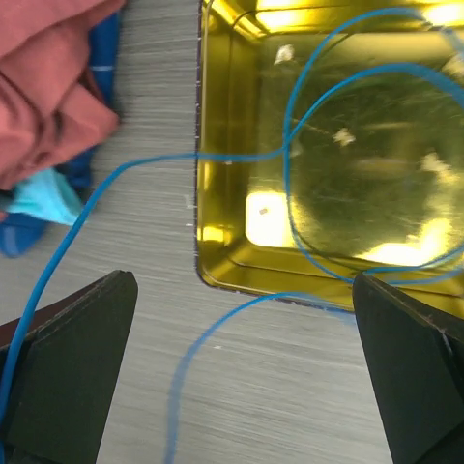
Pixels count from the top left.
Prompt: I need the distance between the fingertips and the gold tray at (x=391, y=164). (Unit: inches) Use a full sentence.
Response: The distance from the fingertips to the gold tray at (x=391, y=164) is 5.4 inches.

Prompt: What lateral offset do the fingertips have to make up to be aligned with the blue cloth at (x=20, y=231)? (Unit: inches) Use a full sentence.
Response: For the fingers to line up with the blue cloth at (x=20, y=231), the hand should shift 7.4 inches left.

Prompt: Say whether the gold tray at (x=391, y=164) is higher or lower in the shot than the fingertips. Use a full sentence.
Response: The gold tray at (x=391, y=164) is higher in the shot.

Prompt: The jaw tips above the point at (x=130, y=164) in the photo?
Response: No.

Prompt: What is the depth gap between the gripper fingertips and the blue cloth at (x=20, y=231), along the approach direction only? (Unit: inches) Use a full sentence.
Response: Ignoring sideways offset, the blue cloth at (x=20, y=231) is ahead of the fingertips along the tool axis by 4.8 inches.

